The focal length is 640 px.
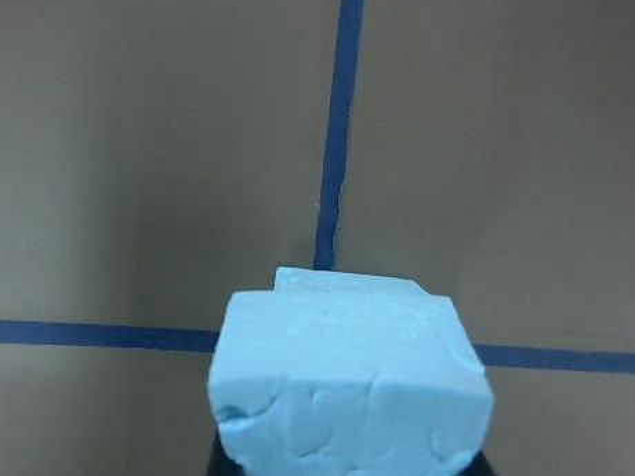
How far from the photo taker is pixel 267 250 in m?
0.275

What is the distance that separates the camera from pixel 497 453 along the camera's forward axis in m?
0.303

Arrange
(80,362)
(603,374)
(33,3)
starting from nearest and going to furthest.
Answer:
(33,3) → (80,362) → (603,374)

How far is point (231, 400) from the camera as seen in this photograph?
13.0 cm

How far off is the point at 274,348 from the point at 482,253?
169mm

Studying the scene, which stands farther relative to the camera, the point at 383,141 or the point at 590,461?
the point at 590,461

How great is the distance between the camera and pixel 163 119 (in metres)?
0.261

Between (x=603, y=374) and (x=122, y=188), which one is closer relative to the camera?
(x=122, y=188)

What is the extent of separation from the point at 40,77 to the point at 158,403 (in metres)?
0.146

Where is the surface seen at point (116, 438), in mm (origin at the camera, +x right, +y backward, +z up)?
(-89, -280, -88)

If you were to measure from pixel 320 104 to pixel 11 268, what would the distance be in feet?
0.482

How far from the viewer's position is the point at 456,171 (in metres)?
0.279

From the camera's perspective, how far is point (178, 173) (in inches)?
10.44

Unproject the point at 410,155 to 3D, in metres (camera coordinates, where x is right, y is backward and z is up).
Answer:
(0.040, -0.276, 0.036)

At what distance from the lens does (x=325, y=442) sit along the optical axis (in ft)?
0.428

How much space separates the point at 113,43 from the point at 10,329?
0.419 ft

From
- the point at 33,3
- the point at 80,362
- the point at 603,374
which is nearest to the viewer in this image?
the point at 33,3

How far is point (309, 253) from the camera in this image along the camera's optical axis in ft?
0.910

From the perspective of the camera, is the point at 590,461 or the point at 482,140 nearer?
the point at 482,140

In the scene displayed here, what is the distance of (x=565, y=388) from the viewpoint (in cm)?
30.2

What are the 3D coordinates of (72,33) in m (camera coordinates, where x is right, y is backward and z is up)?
(-0.098, -0.252, 0.082)

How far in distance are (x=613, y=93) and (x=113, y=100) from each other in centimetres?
21.4

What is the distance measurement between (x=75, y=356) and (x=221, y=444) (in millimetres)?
152
